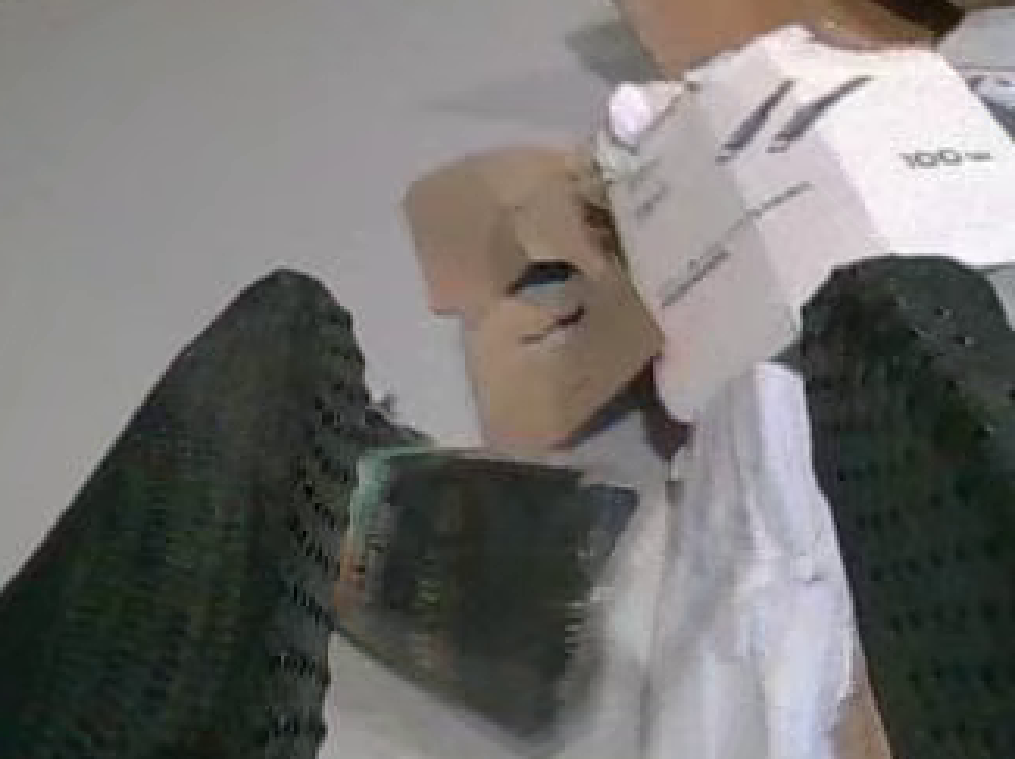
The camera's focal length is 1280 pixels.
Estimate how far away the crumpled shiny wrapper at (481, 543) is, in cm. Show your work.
True size: about 4.5 cm
Edges: (440, 693), (505, 459)
Apparent size = sqrt((505 - 440)^2 + (693 - 459)^2) = 243 px
Distance = focal length * true size / apparent size = 1280 * 4.5 / 243 = 23.7 cm
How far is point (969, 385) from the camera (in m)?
0.075
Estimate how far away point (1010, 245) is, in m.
0.260
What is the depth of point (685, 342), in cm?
28.9
